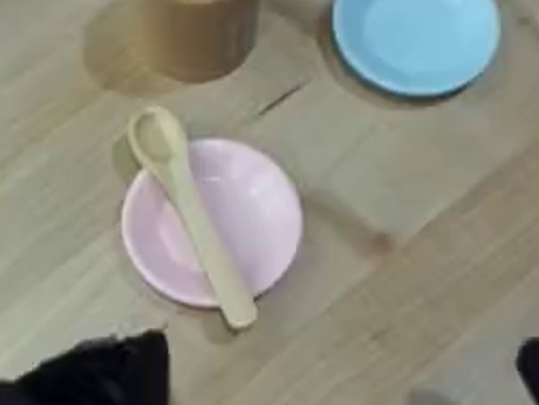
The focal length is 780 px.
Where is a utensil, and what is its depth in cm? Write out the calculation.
Location: (194, 214)
Edge pixels: (141, 110), (256, 319)
Size in pixels = sqrt((256 - 141)^2 + (319 - 110)^2) = 239 px
Physical size ≈ 10.9 cm
Distance = focal length * physical size / size in pixels = 780 * 10.9 / 239 = 35.6 cm
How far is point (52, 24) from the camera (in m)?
0.39
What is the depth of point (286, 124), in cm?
36.7
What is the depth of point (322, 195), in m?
0.35
